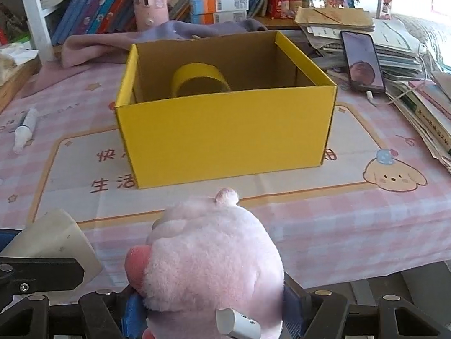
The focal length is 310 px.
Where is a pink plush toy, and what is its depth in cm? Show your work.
Position in the image: (210, 272)
Edge pixels: (143, 298), (283, 266)
Size in the image = √((283 − 143)² + (298 − 266)²) = 144 px
Physical size ≈ 5.4 cm
Depth = focal length × physical size ÷ size in the image = 310 × 5.4 ÷ 144 = 11.6 cm
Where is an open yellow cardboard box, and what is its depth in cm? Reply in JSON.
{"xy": [227, 130], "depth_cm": 34.1}
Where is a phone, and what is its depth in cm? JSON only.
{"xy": [363, 61], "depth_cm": 53.5}
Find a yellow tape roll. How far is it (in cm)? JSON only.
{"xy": [199, 80], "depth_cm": 45.0}
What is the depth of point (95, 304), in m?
0.086
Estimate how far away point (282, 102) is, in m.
0.319
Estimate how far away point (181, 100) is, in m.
0.304
